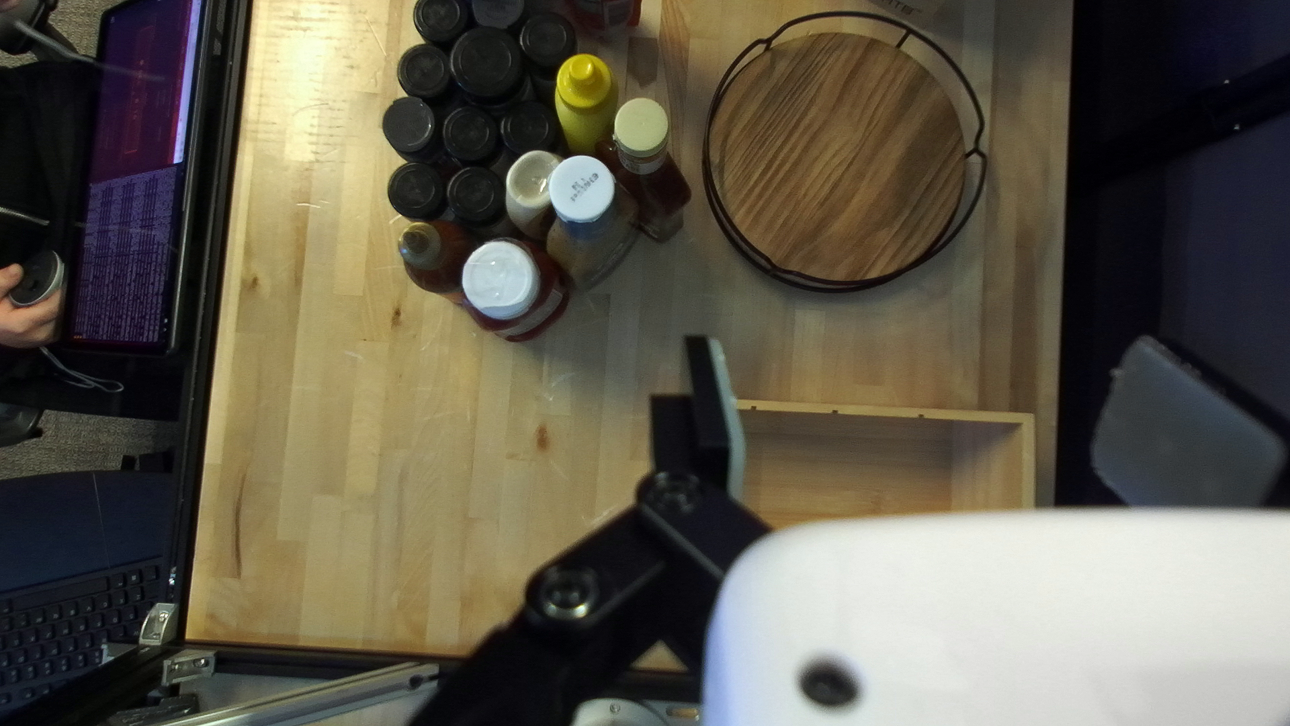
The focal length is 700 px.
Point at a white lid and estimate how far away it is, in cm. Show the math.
Position in the image: (499, 275)
Endpoints: (469, 257), (533, 302)
Apparent span = sqrt((533 - 469)**2 + (302 - 257)**2) = 78 px
Real span ~ 5.4 cm
Distance = focal length * real span / apparent span = 700 * 5.4 / 78 = 48.5 cm
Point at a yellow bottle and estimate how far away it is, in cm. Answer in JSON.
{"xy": [584, 79], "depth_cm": 49.8}
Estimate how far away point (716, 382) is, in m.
0.145
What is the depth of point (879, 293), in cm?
64.2
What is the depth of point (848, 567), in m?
0.086
